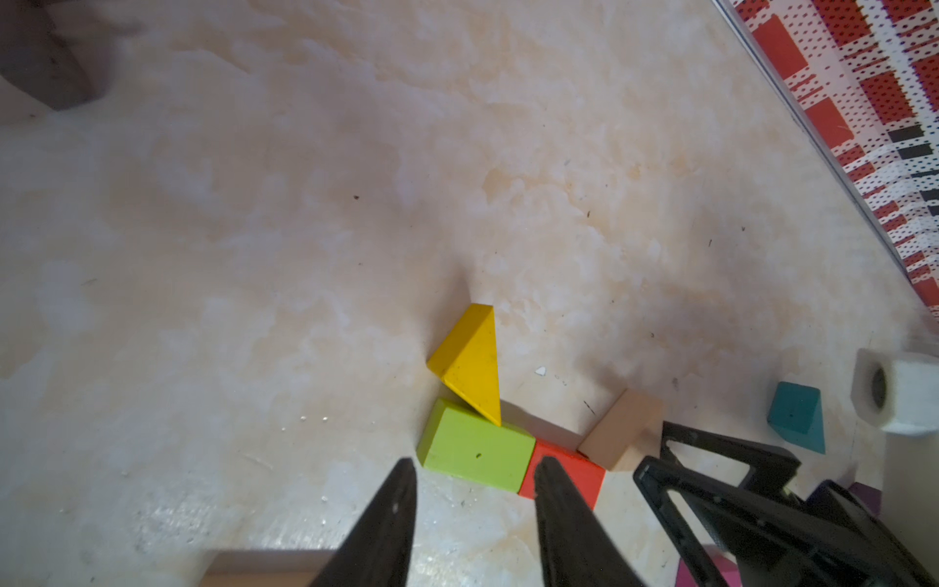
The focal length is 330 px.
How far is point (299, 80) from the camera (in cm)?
15.2
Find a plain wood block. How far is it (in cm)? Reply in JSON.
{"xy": [624, 437], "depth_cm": 20.4}
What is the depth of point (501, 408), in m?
0.196
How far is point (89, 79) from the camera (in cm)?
12.3
